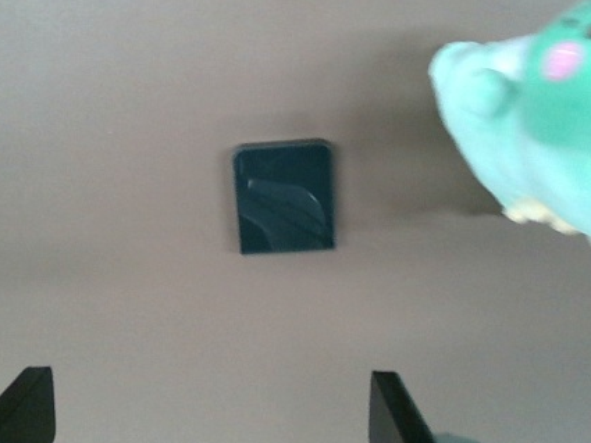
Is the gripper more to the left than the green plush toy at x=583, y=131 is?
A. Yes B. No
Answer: A
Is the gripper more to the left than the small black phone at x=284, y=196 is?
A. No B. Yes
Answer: B
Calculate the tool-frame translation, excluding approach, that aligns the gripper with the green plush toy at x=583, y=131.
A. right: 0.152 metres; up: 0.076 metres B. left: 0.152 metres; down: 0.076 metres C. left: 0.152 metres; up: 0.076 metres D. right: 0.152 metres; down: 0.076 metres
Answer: A
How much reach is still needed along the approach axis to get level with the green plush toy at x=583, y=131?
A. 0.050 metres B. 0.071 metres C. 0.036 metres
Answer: B
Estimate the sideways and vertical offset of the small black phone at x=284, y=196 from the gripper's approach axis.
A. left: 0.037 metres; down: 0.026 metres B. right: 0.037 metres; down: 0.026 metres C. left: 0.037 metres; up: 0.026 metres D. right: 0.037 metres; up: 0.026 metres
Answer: D
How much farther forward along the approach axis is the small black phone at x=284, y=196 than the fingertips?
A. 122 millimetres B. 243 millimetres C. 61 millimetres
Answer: B
